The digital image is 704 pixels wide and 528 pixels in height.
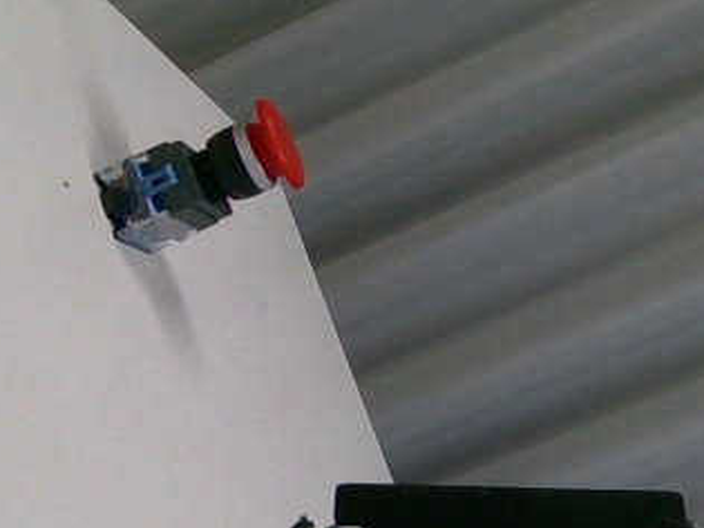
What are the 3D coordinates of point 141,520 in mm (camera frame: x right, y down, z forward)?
(-70, 86, 294)

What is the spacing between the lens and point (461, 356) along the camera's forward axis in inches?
35.70

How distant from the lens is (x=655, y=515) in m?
0.078

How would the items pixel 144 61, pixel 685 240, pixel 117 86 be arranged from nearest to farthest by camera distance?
pixel 117 86
pixel 144 61
pixel 685 240

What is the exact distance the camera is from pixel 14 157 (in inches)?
12.66

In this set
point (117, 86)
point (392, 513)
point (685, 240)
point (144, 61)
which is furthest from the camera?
point (685, 240)

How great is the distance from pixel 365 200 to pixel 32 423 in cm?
71.0

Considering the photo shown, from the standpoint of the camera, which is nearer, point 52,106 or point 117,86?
point 52,106

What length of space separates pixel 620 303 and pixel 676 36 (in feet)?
0.894

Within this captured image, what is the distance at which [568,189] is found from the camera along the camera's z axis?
88.7 cm

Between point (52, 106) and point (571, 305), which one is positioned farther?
point (571, 305)

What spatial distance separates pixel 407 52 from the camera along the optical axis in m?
0.969

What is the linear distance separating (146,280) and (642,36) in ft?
2.245

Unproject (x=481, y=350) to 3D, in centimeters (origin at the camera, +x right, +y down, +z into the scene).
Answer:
(13.2, 8.8, 90.2)

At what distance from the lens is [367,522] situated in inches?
3.14

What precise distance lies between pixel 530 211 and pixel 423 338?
169 millimetres

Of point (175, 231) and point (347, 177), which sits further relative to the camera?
point (347, 177)

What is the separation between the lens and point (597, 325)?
0.871 meters

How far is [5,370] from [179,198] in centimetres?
12.1

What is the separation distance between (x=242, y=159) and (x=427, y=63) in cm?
64.4

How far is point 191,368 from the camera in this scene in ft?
1.264

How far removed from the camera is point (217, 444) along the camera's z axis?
0.376 meters

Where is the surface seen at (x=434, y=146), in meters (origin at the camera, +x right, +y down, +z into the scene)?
(0.086, -0.119, 0.937)
